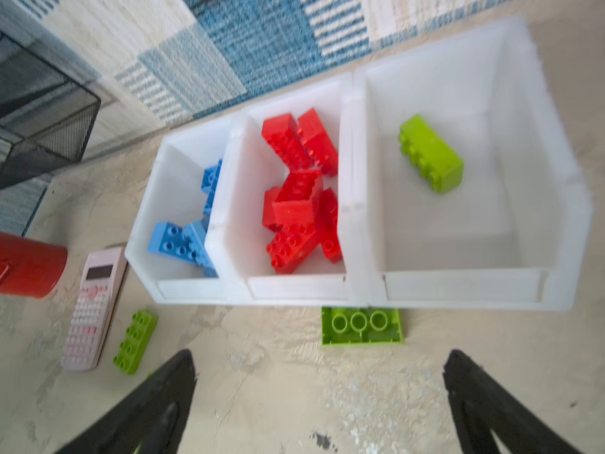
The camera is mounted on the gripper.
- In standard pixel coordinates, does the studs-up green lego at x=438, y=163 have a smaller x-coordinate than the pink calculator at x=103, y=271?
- No.
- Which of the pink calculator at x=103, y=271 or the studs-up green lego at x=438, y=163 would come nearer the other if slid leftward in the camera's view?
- The studs-up green lego.
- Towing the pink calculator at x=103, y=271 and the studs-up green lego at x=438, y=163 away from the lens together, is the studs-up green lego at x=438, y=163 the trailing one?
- Yes.
